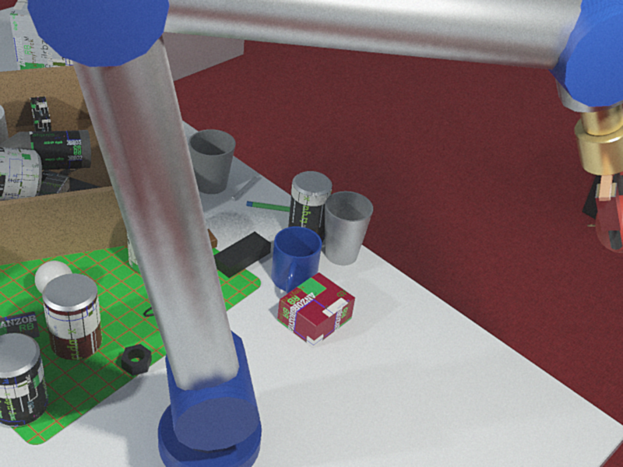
I need to know: is the spot at column 67, row 89 nearer the camera than the cup at column 344, row 231 is?
Answer: No
what depth is the pencil at column 268, row 206 at
Answer: About 1.51 meters from the camera.
depth of the spot at column 3, row 101
Answer: Somewhere near 1.58 meters.
Which sits further from the lens, the spot at column 58, row 149 or the spot at column 548, row 17?
Answer: The spot at column 58, row 149 is farther.
Of the spot at column 181, row 461 and the spot at column 128, row 215, which sits deeper in the scene?
Answer: That would be the spot at column 181, row 461.
